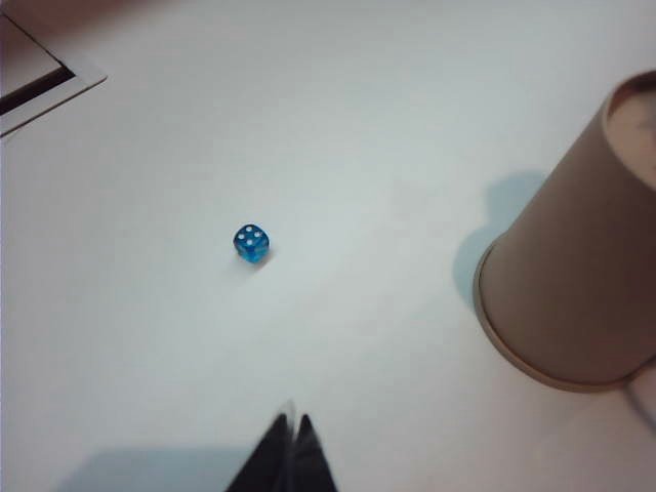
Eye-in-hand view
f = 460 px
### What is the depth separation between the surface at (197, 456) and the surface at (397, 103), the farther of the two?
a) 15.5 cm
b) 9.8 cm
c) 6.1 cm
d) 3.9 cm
b

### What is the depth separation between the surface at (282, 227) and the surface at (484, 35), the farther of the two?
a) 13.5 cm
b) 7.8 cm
b

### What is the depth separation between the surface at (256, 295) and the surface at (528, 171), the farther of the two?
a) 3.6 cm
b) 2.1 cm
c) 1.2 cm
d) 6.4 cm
a

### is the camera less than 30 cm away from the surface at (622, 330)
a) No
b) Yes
b

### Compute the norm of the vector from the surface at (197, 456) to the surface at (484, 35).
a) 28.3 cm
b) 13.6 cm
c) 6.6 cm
a

